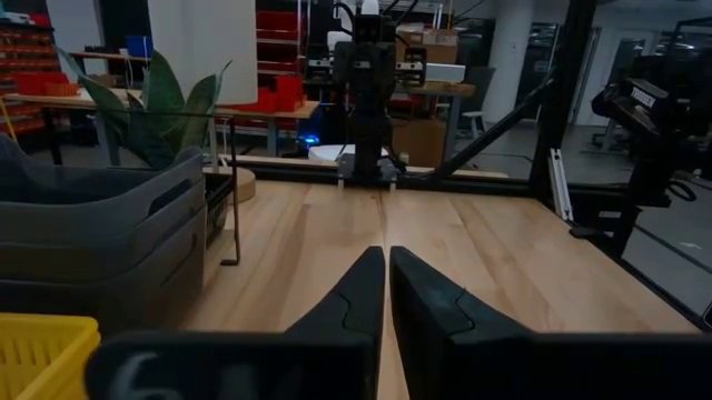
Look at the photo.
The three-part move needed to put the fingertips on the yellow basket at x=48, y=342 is 16.5cm left, 7.0cm down and 4.6cm forward.
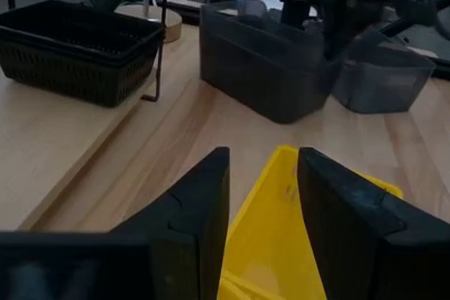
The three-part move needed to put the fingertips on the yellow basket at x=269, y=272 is 1.6cm right, 17.0cm down and 12.7cm forward.
